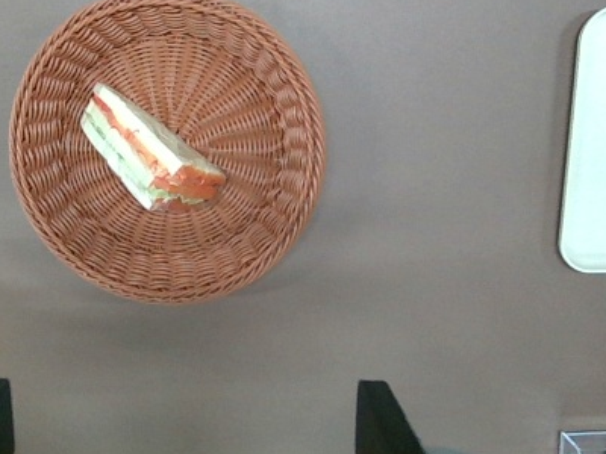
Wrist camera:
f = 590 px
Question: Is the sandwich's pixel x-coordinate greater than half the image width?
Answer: No

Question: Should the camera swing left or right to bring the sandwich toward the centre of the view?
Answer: Left

